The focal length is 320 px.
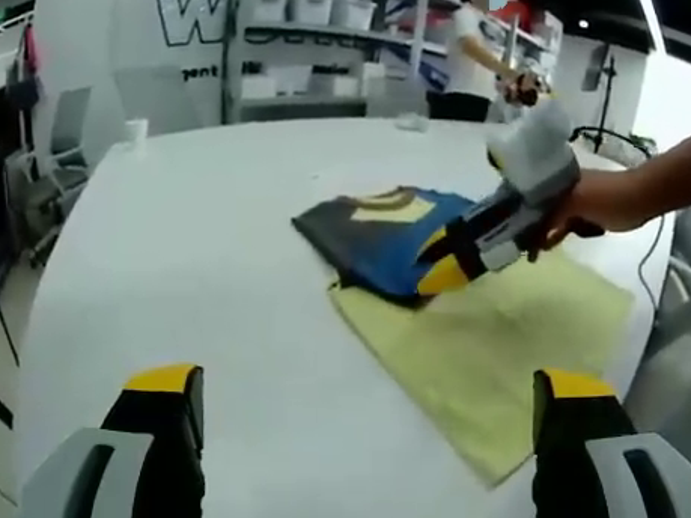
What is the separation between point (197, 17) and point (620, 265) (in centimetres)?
287.0

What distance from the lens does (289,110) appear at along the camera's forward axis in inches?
99.23

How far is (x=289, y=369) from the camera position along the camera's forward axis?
0.24 meters

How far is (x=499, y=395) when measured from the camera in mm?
225

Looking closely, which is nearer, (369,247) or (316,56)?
(369,247)

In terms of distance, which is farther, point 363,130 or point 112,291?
point 363,130

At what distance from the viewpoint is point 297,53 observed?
2.38 m

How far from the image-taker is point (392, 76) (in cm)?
242.0

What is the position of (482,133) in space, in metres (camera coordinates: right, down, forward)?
(0.616, -0.565, 1.274)

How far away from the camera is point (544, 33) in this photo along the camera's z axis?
3227 mm

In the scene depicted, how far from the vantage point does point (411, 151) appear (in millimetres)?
835

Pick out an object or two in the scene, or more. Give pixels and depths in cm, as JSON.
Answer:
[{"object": "yellow-green template", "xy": [490, 345], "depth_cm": 27.2}, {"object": "white table", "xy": [219, 292], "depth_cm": 31.3}, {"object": "garment", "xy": [377, 232], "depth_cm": 42.9}, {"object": "standing person", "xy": [465, 59], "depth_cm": 140.0}, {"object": "small white cup", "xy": [136, 128], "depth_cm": 69.1}]

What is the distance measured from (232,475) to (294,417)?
0.06m

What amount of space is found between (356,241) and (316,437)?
0.835 ft

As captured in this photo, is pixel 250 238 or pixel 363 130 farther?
pixel 363 130

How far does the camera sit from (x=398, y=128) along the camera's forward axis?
109.0 cm

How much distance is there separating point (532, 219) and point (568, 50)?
6016mm

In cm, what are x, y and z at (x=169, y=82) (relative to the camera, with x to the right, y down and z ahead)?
(-76.9, -71.7, 105.3)
